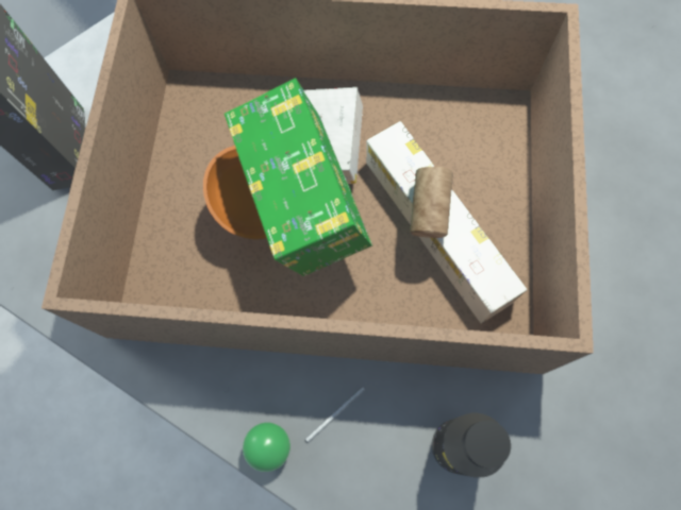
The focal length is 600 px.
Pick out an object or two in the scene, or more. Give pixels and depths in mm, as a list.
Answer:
- ball [266,446]: 487 mm
- cylinder [431,202]: 502 mm
- bottle [471,445]: 397 mm

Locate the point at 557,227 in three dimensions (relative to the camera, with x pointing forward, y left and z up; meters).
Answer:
(0.499, -0.179, 0.022)

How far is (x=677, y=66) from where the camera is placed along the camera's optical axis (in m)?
0.633

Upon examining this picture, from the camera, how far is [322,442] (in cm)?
52.5

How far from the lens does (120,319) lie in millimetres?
459

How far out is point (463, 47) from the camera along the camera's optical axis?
1.866 feet

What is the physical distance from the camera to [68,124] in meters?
0.582

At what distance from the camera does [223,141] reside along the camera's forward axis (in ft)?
2.021

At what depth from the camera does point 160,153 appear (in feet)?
2.015

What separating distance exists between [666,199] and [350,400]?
0.363 m

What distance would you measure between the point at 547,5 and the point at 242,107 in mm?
275

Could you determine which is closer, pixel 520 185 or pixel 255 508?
pixel 520 185

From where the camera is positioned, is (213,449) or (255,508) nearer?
(213,449)

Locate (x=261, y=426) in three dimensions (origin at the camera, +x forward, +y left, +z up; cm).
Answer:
(50.0, 6.6, -14.3)

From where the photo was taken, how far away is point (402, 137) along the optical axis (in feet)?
1.838

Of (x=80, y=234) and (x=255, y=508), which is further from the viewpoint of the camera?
(x=255, y=508)

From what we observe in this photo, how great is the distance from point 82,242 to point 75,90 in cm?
24.5

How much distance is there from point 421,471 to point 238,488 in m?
0.901
